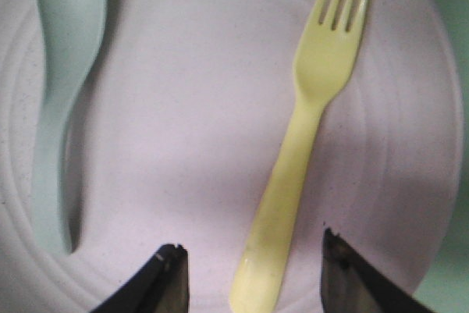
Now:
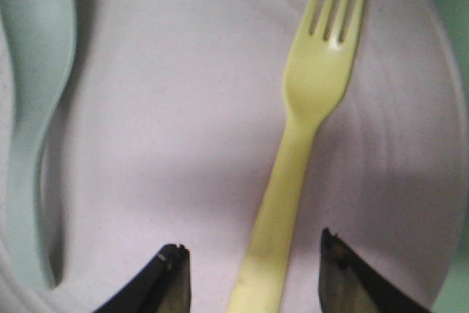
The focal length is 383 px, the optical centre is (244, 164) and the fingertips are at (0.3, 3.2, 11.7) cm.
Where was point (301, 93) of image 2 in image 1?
[310, 75]
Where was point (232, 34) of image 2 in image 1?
[248, 22]
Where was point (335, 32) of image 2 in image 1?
[343, 22]
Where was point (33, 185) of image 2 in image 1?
[59, 154]
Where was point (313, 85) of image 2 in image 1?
[321, 69]
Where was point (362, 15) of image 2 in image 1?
[367, 6]
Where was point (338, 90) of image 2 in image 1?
[344, 75]
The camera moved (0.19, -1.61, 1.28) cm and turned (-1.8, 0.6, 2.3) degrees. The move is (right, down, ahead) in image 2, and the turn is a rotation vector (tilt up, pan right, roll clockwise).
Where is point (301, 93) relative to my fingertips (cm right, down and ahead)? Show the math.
In image 1: (310, 75)
Lens distortion: small
Corrected for the turn = (310, 75) rotated by (1.8, -0.6, -2.3) degrees = (302, 60)
Parallax in y = 60 - 93 = -33 px
Pixels from centre = 60 - 164 = -104 px
Depth = (focal length * move down - pixels from centre * move ahead) / parallax = (383 * (-1.61) - (-104) * 1.28) / (-33) = (-616.63 - (-133.12)) / (-33) = -483.51 / (-33) = 14.7 cm
Right of the camera = (x - centre x) * depth / focal length = (301 - 244) * 14.7 / 383 = 2.2 cm
Down from the camera = (y - centre y) * depth / focal length = (93 - 164) * 14.7 / 383 = -2.7 cm
Offset = (right, down, depth) - fingertips = (2.2, -2.7, 14.7) - (0.3, 3.2, 11.7) = (1.9, -5.9, 3.0) cm
If I closed now, would that point be between the fingertips? no
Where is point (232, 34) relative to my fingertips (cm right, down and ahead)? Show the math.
In image 1: (248, 22)
Lens distortion: small
Corrected for the turn = (248, 22) rotated by (1.8, -0.6, -2.3) degrees = (238, 8)
Parallax in y = 8 - 34 = -26 px
Pixels from centre = 8 - 164 = -156 px
Depth = (focal length * move down - pixels from centre * move ahead) / parallax = (383 * (-1.61) - (-156) * 1.28) / (-26) = (-616.63 - (-199.68)) / (-26) = -416.95 / (-26) = 16.0 cm
Right of the camera = (x - centre x) * depth / focal length = (232 - 244) * 16.0 / 383 = -0.5 cm
Down from the camera = (y - centre y) * depth / focal length = (34 - 164) * 16.0 / 383 = -5.4 cm
Offset = (right, down, depth) - fingertips = (-0.5, -5.4, 16.0) - (0.3, 3.2, 11.7) = (-0.8, -8.6, 4.3) cm
If I closed now, would that point be between the fingertips? no
